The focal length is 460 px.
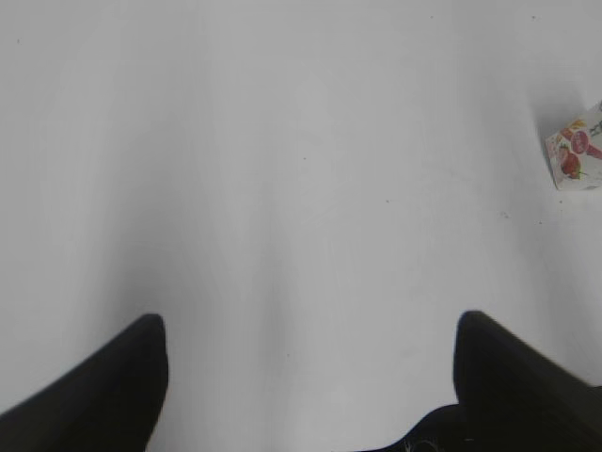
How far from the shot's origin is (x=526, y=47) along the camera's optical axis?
1.615 feet

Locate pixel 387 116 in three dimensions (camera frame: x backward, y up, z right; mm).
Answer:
(-456, 93, 85)

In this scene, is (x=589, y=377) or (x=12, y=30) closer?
(x=589, y=377)

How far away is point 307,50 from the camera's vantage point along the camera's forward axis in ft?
1.58

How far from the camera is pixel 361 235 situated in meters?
0.41

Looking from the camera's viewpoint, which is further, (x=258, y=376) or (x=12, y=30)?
(x=12, y=30)

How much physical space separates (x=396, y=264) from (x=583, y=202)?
189 millimetres

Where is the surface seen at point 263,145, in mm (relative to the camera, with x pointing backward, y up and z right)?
(-439, 62, -35)

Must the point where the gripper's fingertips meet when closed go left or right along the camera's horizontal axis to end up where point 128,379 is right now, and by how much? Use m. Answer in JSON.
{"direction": "left", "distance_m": 0.038}

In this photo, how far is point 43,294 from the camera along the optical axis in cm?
38.3

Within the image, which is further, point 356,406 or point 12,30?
point 12,30

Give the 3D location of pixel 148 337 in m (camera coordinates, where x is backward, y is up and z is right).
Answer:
(-0.106, -0.029, -0.035)

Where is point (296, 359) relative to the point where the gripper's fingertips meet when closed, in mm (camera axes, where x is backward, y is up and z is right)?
(-253, -84, -6)

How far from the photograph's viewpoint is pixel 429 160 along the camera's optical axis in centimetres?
44.1

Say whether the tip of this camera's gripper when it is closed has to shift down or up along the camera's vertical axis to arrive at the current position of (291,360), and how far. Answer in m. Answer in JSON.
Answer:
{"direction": "down", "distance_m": 0.085}

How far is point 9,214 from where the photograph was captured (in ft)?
1.33

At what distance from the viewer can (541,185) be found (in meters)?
0.44

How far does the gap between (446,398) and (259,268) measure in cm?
18.2

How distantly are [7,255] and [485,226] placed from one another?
41.5cm

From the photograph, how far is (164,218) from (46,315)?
0.12m

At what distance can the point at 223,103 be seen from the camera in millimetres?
454

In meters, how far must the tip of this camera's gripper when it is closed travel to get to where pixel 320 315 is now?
0.27

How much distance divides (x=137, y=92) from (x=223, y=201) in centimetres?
14.4

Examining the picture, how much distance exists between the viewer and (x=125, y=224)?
1.333 feet

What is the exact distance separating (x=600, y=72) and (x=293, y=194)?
34.9cm
